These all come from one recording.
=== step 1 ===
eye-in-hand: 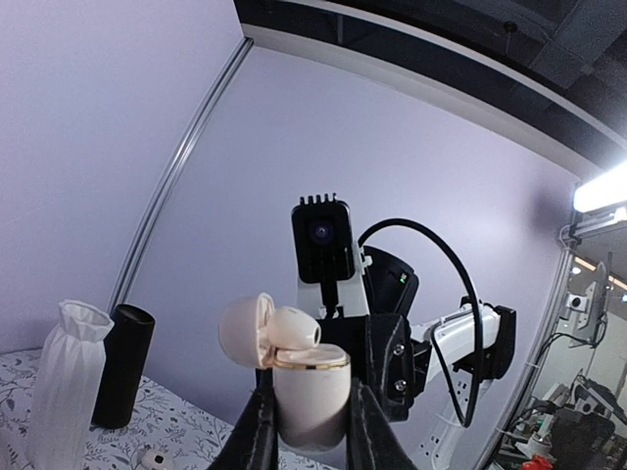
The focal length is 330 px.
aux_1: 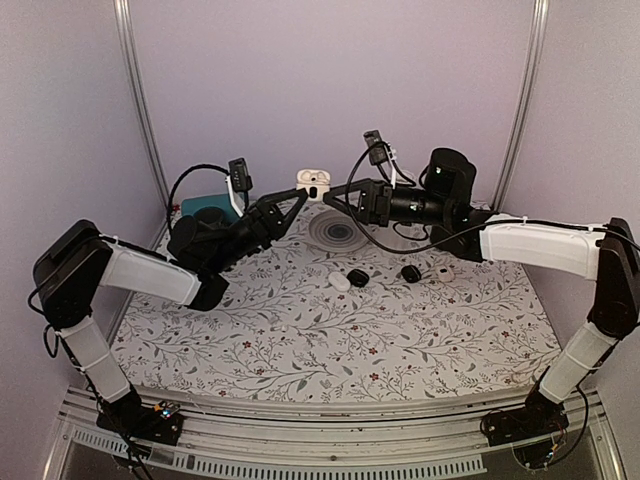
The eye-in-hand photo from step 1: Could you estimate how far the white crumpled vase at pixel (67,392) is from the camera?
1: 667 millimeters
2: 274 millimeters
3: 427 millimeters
2
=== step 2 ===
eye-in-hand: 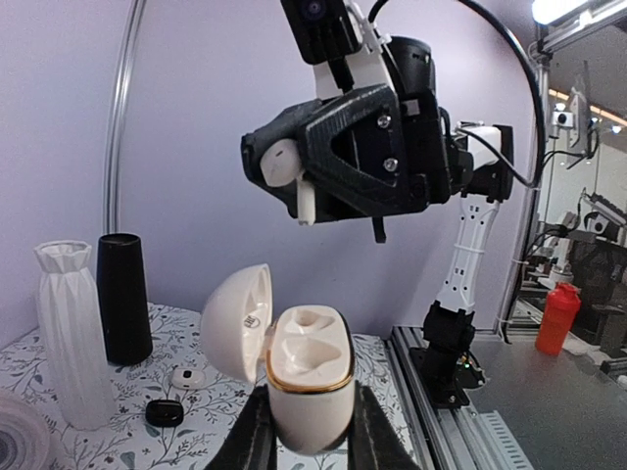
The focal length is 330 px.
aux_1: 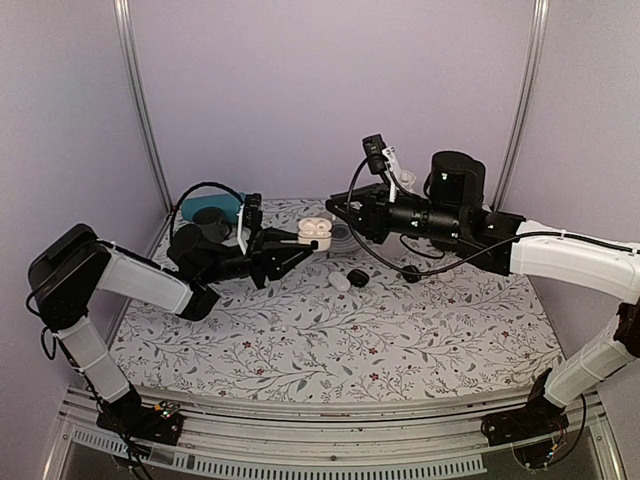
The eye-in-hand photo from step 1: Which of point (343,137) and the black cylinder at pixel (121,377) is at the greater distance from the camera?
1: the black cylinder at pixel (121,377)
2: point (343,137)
2
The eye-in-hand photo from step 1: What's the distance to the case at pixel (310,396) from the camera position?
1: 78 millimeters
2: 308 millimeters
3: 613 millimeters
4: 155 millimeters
1
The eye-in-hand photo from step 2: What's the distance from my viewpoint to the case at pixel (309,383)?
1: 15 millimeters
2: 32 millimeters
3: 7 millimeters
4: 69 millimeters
4
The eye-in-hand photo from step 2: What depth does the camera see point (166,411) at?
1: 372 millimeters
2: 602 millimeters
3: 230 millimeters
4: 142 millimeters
1
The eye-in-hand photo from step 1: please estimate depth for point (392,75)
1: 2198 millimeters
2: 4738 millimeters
1
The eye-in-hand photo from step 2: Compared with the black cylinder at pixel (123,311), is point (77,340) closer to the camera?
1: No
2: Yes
2
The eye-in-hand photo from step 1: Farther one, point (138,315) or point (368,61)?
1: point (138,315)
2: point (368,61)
2
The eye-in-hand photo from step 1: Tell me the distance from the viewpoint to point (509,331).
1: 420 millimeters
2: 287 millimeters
1
